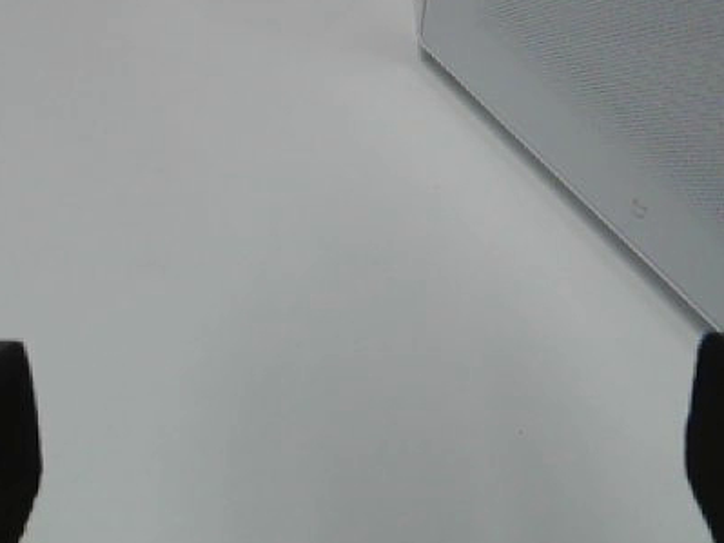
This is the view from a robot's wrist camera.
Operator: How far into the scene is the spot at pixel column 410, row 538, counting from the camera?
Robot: about 36.8 centimeters
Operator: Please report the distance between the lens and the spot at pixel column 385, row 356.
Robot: about 41.5 centimeters
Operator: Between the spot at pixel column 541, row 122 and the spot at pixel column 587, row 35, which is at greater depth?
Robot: the spot at pixel column 541, row 122
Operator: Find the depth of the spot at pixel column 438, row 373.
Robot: about 41.1 centimeters
